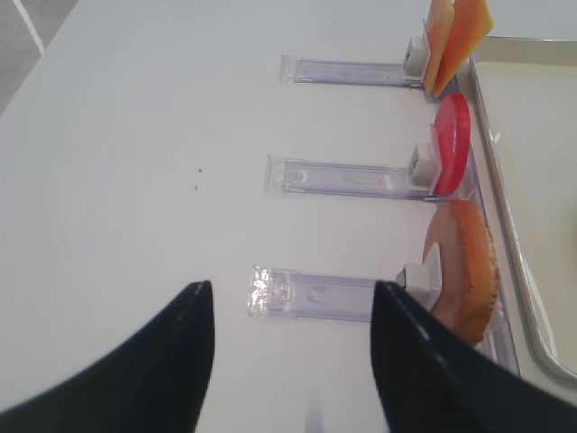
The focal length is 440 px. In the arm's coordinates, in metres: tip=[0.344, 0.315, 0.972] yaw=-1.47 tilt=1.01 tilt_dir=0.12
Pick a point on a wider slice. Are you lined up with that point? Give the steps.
Wider slice: pixel (457, 227)
Where the gripper would land if it went straight down: (301, 428)
Offset right in the image ≈ 0.097 m
Offset up in the image ≈ 0.092 m
Image right, in the arm's axes = (cos(yaw), sin(yaw)) = (cos(-1.47), sin(-1.47)) = (0.101, -0.995)
Image up, in the arm's axes = (-sin(yaw), cos(yaw)) = (0.995, 0.101)
Move = offset right × image right + offset up × image up = 0.097 × (0.101, -0.995) + 0.092 × (0.995, 0.101) = (0.101, -0.087) m
Target = tip + move = (0.344, 0.315) + (0.101, -0.087) = (0.445, 0.228) m
Distance to move = √(0.101² + (-0.087)²) = 0.133 m
Lined up (within 0.02 m)? 0.133 ≥ 0.02, so no
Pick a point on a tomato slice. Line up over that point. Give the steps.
Tomato slice: pixel (452, 126)
Where the gripper would land if it went straight down: (301, 428)
Offset right in the image ≈ 0.121 m
Offset up in the image ≈ 0.192 m
Image right, in the arm's axes = (cos(yaw), sin(yaw)) = (cos(-1.47), sin(-1.47)) = (0.101, -0.995)
Image up, in the arm's axes = (-sin(yaw), cos(yaw)) = (0.995, 0.101)
Move = offset right × image right + offset up × image up = 0.121 × (0.101, -0.995) + 0.192 × (0.995, 0.101) = (0.203, -0.101) m
Target = tip + move = (0.344, 0.315) + (0.203, -0.101) = (0.547, 0.214) m
Distance to move = √(0.203² + (-0.101)²) = 0.227 m
Lined up before the move (within 0.02 m)? 0.227 ≥ 0.02, so no
